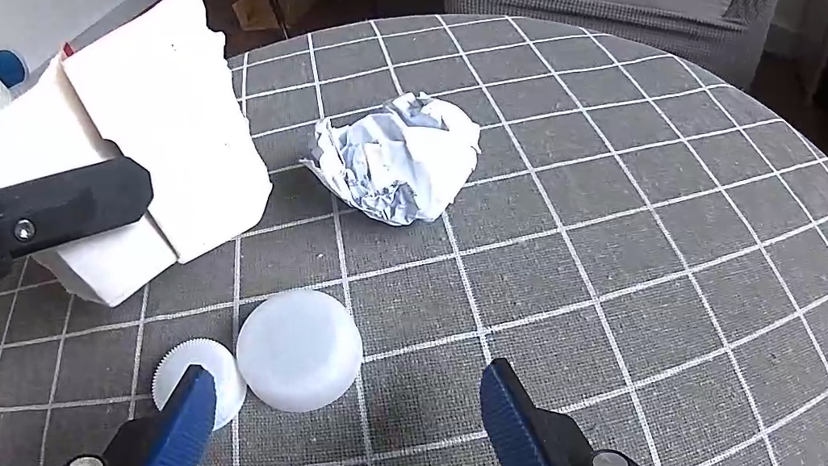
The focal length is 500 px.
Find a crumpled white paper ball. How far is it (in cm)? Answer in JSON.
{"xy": [395, 157], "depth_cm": 16.4}
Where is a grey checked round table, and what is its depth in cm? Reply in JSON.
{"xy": [629, 258], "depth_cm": 15.5}
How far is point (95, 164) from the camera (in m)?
0.117
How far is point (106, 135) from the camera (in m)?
0.118
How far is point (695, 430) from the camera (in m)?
0.112
